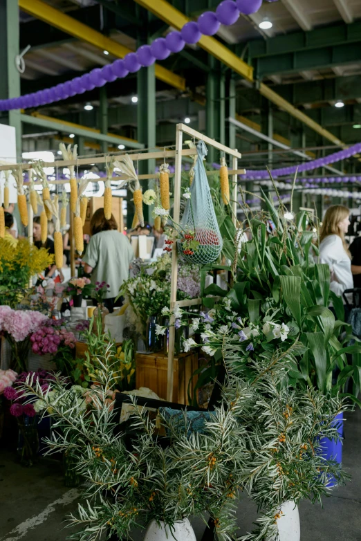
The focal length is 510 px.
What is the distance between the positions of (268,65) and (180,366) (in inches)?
291

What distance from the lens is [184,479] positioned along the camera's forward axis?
4.57 ft

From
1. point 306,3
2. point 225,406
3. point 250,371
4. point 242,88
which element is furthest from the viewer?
point 242,88

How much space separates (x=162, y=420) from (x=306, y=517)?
930mm

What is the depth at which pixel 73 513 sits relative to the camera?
222 centimetres

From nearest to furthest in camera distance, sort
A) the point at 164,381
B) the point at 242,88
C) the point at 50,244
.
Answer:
the point at 164,381 < the point at 50,244 < the point at 242,88

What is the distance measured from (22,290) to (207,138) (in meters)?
1.51

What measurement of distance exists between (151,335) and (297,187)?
10.9 metres

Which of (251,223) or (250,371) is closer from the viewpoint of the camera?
(250,371)

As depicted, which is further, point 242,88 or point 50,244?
point 242,88

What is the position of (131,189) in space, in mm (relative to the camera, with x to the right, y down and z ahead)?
(-271, -452, 2832)

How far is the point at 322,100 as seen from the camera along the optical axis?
423 inches

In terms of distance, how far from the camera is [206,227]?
2.44 metres

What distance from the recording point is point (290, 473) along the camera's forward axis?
1.46 meters

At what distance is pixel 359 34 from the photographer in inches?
287

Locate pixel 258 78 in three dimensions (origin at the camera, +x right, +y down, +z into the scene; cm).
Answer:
(134, -330, 875)

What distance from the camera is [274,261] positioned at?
2.61 metres

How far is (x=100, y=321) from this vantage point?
272 cm

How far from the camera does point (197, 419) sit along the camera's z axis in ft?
5.54

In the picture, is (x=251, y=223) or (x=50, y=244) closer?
(x=251, y=223)

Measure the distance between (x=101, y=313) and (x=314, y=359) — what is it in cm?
129

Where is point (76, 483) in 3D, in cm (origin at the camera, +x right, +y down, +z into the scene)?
(-51, 105, 249)

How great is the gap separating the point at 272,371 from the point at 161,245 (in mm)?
4838
